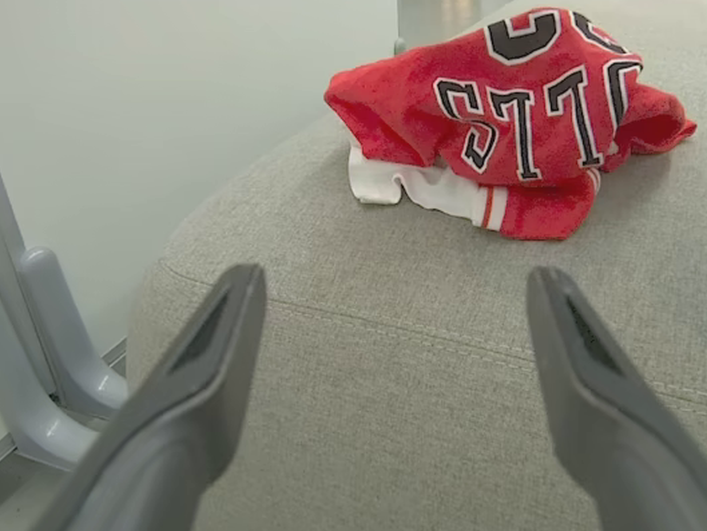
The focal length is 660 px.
The breadth of the clothing at (511, 109) is about 12 cm.
Measured along its longest side, the clothing at (511, 109) is about 19 cm.
From the lens, the clothing at (511, 109) is about 35 cm away.
